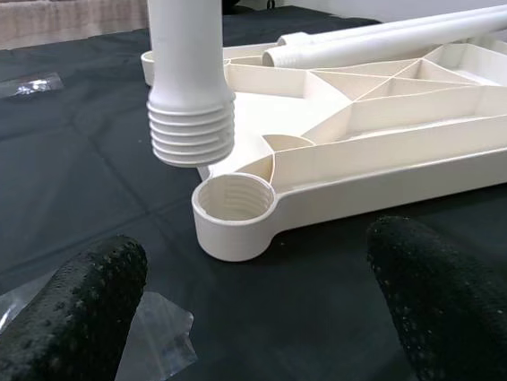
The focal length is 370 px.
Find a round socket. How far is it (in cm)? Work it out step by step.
Position in the image: (234, 199)
Endpoints: (235, 173), (235, 260)
Size in pixels = 260 - 173 = 87 px
Physical size ~ 5.9 cm
Distance from the camera = focal length * physical size / size in pixels = 370 * 5.9 / 87 = 25.1 cm
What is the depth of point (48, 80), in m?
0.511
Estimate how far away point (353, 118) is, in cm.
34.4
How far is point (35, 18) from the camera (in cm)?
104.3
